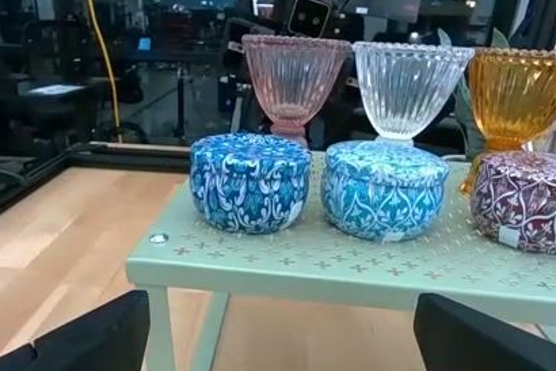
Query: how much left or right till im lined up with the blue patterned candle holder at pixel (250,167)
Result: 0.2 inches left
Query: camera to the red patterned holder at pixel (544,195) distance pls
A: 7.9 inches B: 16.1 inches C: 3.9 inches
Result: A: 7.9 inches
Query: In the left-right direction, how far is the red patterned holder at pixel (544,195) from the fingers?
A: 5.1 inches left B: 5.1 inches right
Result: B: 5.1 inches right
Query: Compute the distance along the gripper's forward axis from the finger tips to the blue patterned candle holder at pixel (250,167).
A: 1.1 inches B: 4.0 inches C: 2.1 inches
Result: B: 4.0 inches
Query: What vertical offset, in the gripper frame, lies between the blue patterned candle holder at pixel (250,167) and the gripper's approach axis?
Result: 0.6 inches up
